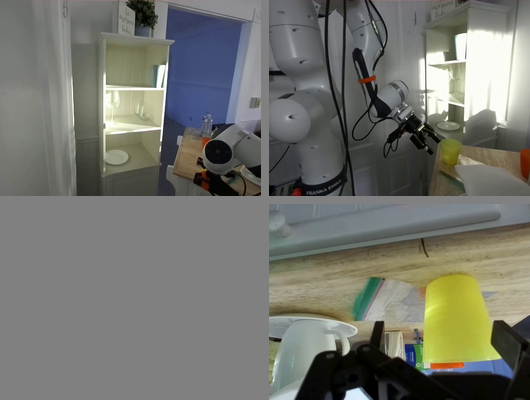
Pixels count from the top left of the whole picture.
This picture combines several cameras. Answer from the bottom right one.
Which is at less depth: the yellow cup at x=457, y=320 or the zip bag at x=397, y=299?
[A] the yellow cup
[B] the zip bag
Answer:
A
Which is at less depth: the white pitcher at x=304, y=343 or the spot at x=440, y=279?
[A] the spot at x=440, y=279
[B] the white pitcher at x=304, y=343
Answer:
A
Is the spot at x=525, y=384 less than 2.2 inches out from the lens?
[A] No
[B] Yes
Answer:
A
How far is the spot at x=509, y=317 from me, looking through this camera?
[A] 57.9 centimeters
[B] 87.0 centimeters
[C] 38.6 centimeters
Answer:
C
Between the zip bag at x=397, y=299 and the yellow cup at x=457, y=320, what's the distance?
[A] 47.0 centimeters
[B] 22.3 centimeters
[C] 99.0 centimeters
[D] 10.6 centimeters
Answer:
D
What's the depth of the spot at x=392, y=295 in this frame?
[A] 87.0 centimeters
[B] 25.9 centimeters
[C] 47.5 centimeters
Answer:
B
